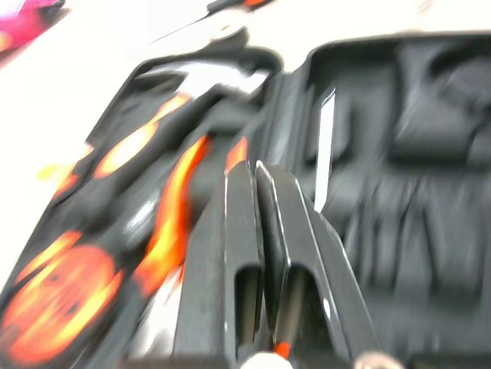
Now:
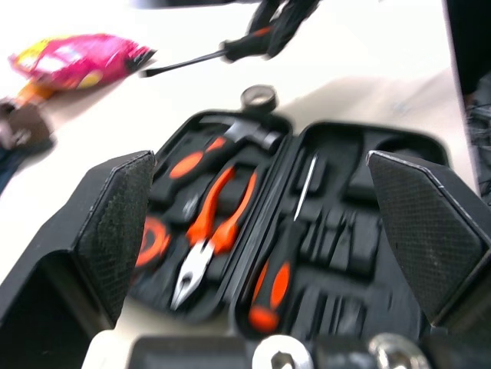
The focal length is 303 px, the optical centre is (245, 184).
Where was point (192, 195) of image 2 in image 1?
[149, 194]
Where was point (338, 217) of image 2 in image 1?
[396, 196]
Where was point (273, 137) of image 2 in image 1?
[260, 78]
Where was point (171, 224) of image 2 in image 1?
[121, 249]
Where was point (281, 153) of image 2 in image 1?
[276, 102]
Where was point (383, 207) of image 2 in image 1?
on the gripper
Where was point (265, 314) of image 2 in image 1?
out of view
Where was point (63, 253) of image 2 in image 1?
on the gripper
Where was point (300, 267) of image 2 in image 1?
hidden
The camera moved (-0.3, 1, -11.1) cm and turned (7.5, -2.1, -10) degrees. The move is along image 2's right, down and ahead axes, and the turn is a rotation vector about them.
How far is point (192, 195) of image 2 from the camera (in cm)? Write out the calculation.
In image 1: (149, 194)
Lens distortion: small
With the camera's turn undone = (149, 194) rotated by (-7.5, 2.1, 10) degrees = (156, 218)
Parallax in x = 156 - 192 = -36 px
Pixels from centre = 156 - 245 = -89 px
Depth = (focal length * move right - pixels from centre * move ahead) / parallax = (303 * (-0.3) - (-89) * (-11.1)) / (-36) = (-90.9 - 987.9) / (-36) = -1078.8 / (-36) = 30.0 cm
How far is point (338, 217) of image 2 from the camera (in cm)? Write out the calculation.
In image 1: (396, 196)
Lens distortion: small
With the camera's turn undone = (396, 196) rotated by (-7.5, 2.1, 10) degrees = (405, 265)
Parallax in x = 405 - 338 = 67 px
Pixels from centre = 405 - 245 = 160 px
Depth = (focal length * move right - pixels from centre * move ahead) / parallax = (303 * (-0.3) - 160 * (-11.1)) / 67 = (-90.9 - (-1776)) / 67 = 1685.1 / 67 = 25.2 cm
